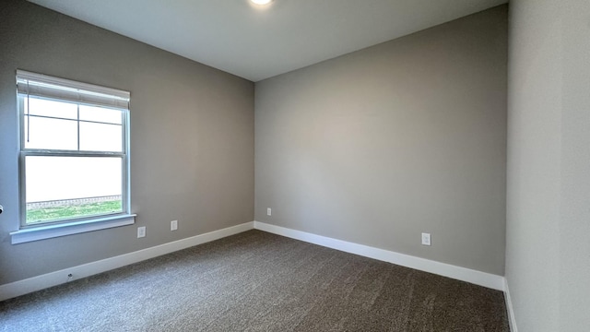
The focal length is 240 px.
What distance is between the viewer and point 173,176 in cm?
316

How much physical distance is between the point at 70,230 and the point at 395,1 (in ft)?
12.3

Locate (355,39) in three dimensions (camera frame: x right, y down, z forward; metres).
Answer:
(0.70, -1.47, 2.75)

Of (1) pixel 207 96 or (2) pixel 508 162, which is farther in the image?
(1) pixel 207 96

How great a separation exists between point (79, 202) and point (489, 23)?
4.44 m

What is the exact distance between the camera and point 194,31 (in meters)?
2.60

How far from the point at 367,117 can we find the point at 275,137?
1.58 m

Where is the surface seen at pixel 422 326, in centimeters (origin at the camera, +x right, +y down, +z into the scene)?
(93, 117, 172)

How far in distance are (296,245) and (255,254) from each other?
629mm

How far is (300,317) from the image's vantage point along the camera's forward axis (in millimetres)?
1822

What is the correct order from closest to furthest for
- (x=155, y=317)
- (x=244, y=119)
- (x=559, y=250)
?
(x=559, y=250), (x=155, y=317), (x=244, y=119)

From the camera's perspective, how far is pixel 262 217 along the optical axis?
164 inches

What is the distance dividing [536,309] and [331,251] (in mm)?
2244

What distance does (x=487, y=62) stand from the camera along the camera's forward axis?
2215mm

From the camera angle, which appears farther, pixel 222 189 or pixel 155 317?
pixel 222 189

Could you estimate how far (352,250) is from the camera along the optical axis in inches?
123

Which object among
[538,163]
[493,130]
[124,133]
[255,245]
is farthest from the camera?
[255,245]

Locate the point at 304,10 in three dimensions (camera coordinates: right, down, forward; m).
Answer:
(0.09, -1.47, 2.24)

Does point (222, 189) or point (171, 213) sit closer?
point (171, 213)

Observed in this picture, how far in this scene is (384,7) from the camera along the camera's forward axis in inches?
85.8

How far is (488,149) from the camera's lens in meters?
2.23

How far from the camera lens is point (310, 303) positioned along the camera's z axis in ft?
6.56

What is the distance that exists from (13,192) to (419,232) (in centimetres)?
391
